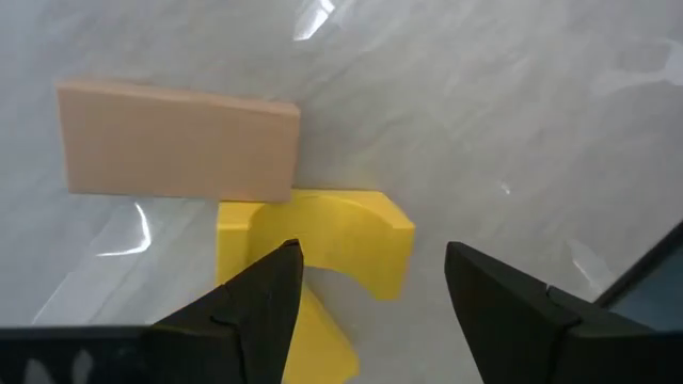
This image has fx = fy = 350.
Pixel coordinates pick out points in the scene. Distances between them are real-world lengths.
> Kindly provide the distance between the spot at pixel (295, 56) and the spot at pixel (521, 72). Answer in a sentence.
Taking depth into account, the spot at pixel (295, 56) and the spot at pixel (521, 72) are 87 mm apart.
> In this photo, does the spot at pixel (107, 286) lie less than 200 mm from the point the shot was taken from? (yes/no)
yes
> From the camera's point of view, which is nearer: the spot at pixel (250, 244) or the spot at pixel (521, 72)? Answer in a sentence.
The nearer to the camera, of the spot at pixel (250, 244) and the spot at pixel (521, 72), is the spot at pixel (250, 244).
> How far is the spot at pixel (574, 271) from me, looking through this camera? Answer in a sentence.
The estimated depth of the spot at pixel (574, 271) from the camera is 194 mm.
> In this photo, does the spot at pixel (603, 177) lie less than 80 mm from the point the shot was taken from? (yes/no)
no
